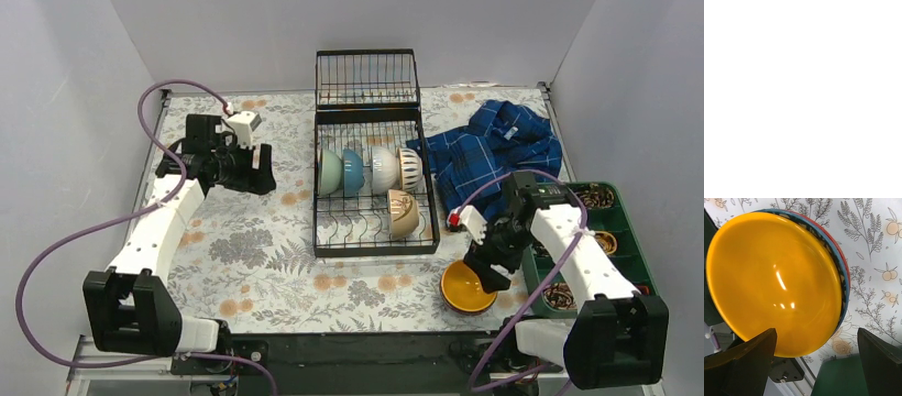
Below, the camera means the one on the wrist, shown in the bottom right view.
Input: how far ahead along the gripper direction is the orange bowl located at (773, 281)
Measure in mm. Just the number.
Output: 41
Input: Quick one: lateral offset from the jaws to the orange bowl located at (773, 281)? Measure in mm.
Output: 41 left
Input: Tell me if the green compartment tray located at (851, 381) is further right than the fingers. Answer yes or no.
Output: Yes.
